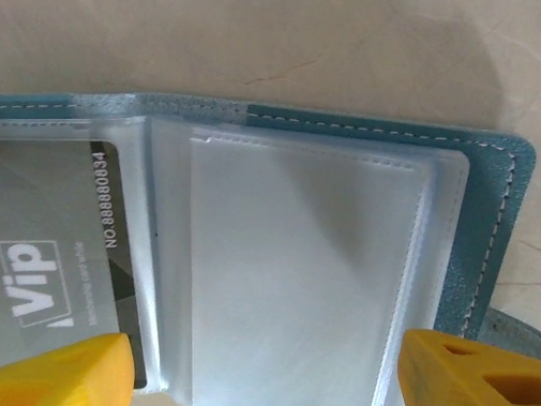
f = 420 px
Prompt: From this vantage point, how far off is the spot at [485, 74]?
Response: Roughly 0.081 m.

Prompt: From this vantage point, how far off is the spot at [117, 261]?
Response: Roughly 0.113 m.

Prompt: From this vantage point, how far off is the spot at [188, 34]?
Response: Roughly 0.094 m.

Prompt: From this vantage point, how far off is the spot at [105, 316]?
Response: Roughly 0.121 m.

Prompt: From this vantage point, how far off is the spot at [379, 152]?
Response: Roughly 0.090 m.

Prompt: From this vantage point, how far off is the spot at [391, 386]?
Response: Roughly 0.114 m.

